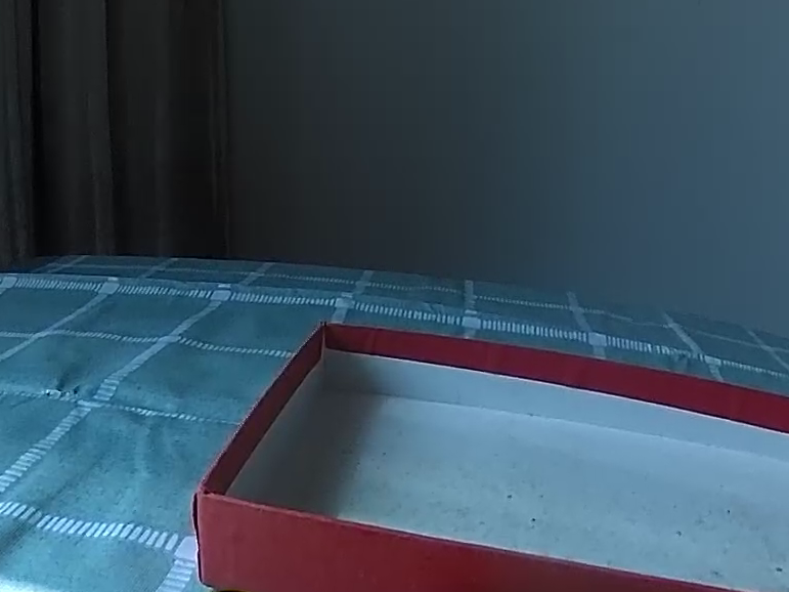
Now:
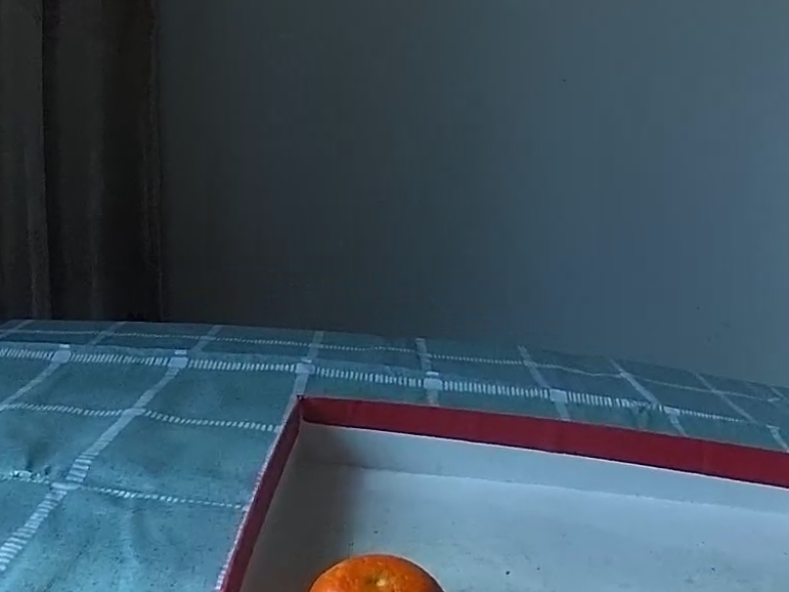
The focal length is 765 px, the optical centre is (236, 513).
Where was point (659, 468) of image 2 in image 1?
[683, 409]
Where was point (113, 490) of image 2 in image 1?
[136, 408]
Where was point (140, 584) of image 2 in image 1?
[145, 492]
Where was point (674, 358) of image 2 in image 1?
[739, 319]
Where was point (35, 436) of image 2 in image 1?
[70, 360]
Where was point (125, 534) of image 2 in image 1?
[140, 448]
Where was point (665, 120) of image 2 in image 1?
[732, 77]
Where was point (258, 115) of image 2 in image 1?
[325, 62]
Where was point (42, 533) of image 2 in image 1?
[61, 445]
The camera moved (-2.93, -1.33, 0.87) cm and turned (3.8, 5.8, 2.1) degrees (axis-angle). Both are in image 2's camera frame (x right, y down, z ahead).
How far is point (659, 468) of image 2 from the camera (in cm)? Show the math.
Same point in image 1: (683, 409)
Lens distortion: too large to triangulate
Depth ≈ 35.0 cm
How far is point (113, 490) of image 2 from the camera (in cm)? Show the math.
Same point in image 1: (136, 408)
Lens distortion: small
Without the rotation = (136, 408) rotated by (-3.8, -5.8, -2.1) degrees = (54, 463)
Disparity in x = 54 - 113 = -59 px
Pixels from centre = 54 - 236 = -182 px
Depth = (focal length · move right - pixels from centre · move ahead) / disparity = (765 · (-2.93) - (-182) · 0.87) / (-59) = (-2241.45 - (-158.34)) / (-59) = -2083.11 / (-59) = 35.3 cm
